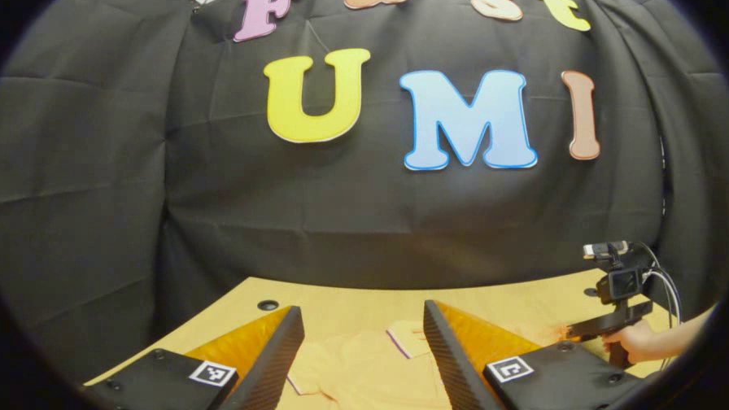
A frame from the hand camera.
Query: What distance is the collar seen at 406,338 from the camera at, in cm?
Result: Around 46.9cm.
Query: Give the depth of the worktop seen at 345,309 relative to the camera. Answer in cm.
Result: The worktop seen at 345,309 sits about 60.8cm away.
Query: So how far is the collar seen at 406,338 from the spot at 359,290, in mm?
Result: I get 272mm.
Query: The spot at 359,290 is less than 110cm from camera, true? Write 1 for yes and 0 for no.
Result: 1
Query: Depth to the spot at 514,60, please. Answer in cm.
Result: It's roughly 56.3cm from the lens.
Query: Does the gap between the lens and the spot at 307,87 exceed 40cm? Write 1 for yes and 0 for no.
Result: 1
